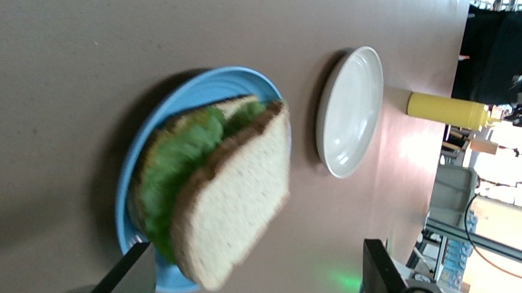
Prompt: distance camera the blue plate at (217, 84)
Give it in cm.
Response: approximately 30.8 centimeters

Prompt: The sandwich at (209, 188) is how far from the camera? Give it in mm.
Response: approximately 249 millimeters

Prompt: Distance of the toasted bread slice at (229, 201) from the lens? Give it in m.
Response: approximately 0.269 meters

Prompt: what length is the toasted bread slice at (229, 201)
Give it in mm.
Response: approximately 148 millimeters

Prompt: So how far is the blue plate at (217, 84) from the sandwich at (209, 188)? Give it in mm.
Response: approximately 99 millimeters

